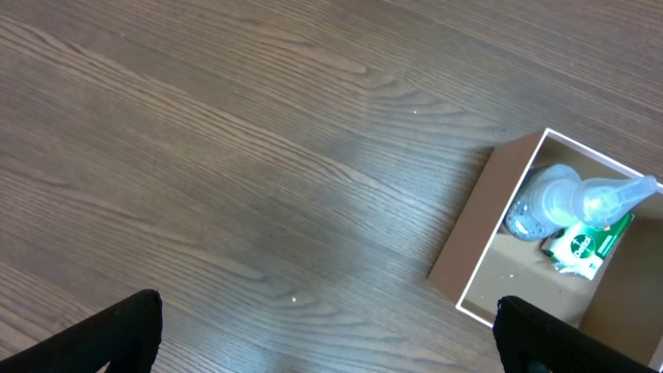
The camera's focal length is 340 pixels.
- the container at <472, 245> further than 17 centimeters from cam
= yep
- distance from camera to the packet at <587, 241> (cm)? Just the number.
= 37.5
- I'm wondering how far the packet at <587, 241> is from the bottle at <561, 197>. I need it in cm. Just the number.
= 15.2
